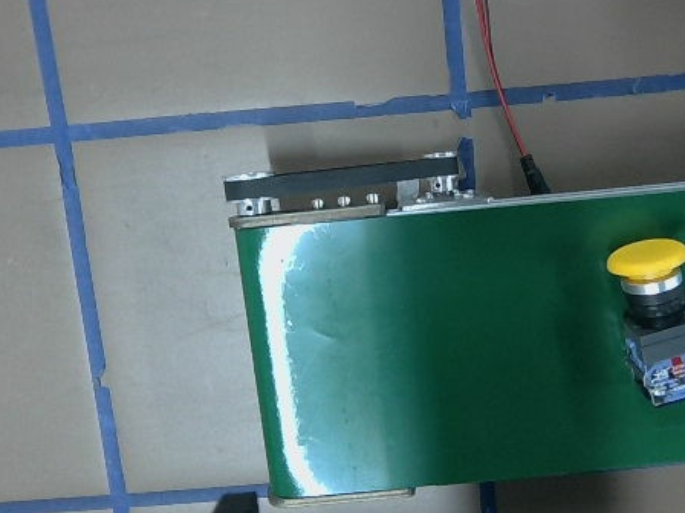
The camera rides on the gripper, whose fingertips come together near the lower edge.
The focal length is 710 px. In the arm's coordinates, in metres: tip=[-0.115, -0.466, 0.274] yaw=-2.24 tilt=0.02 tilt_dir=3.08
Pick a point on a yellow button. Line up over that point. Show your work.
Yellow button: pixel (644, 261)
Where the gripper would land: (437, 308)
Gap right in the picture ≈ 0.100 m
Gap up in the picture ≈ 0.025 m
Picture right, in the arm's axes = (cos(yaw), sin(yaw)) = (cos(-2.24), sin(-2.24)) = (-0.620, -0.784)
Picture up, in the arm's axes = (-sin(yaw), cos(yaw)) = (0.784, -0.620)
Move = gap right × picture right + gap up × picture up = 0.100 × (-0.620, -0.784) + 0.025 × (0.784, -0.620) = (-0.042, -0.094) m
Target = tip + move = (-0.115, -0.466) + (-0.042, -0.094) = (-0.157, -0.560) m
Length of the move = √((-0.042)² + (-0.094)²) = 0.103 m
Lined up before the move (within 0.02 m)? 0.103 ≥ 0.02, so no
